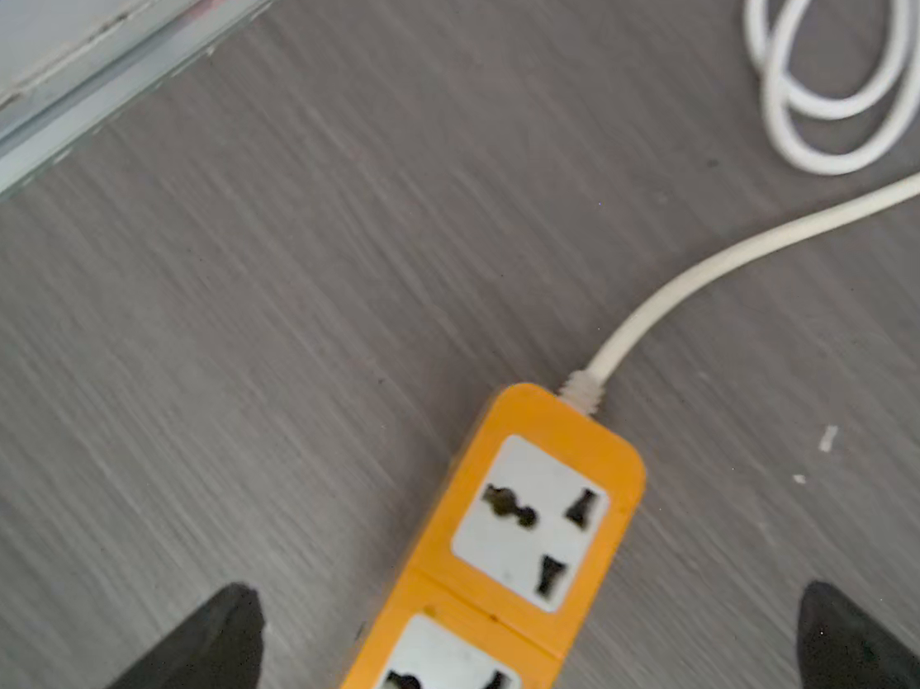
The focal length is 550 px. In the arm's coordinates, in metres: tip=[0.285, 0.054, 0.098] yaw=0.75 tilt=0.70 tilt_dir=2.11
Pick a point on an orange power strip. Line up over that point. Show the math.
Orange power strip: at (532, 525)
Where the gripper would land: (482, 557)
Error right in the image ≈ 0.013 m
Error up in the image ≈ 0.007 m
Image right, in the arm's axes = (cos(yaw), sin(yaw)) = (cos(0.75), sin(0.75)) = (0.732, 0.682)
Image up, in the arm's axes = (-sin(yaw), cos(yaw)) = (-0.682, 0.732)
Move = error right × image right + error up × image up = 0.013 × (0.732, 0.682) + 0.007 × (-0.682, 0.732) = (0.005, 0.014) m
Target = tip + move = (0.285, 0.054) + (0.005, 0.014) = (0.290, 0.068) m
Length of the move = √(0.005² + 0.014²) = 0.015 m
Lined up before the move (within 0.02 m)? 0.015 < 0.02, so yes
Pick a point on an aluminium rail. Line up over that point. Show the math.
Aluminium rail: at (49, 113)
Where the gripper would land: (482, 557)
Error right in the image ≈ -0.144 m
Error up in the image ≈ 0.129 m
Image right, in the arm's axes = (cos(yaw), sin(yaw)) = (cos(0.75), sin(0.75)) = (0.732, 0.682)
Image up, in the arm's axes = (-sin(yaw), cos(yaw)) = (-0.682, 0.732)
Move = error right × image right + error up × image up = -0.144 × (0.732, 0.682) + 0.129 × (-0.682, 0.732) = (-0.193, -0.004) m
Target = tip + move = (0.285, 0.054) + (-0.193, -0.004) = (0.092, 0.050) m
Length of the move = √((-0.193)² + (-0.004)²) = 0.193 m
Lined up before the move (within 0.02 m)? 0.193 ≥ 0.02, so no
